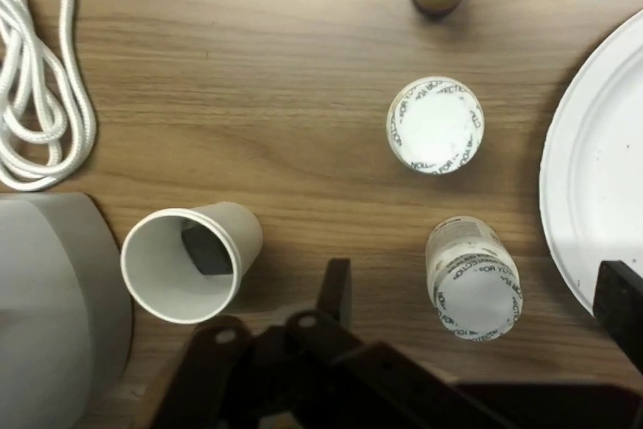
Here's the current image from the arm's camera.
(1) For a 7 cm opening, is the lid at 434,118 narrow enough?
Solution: yes
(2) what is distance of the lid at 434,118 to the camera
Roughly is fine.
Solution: 19 cm
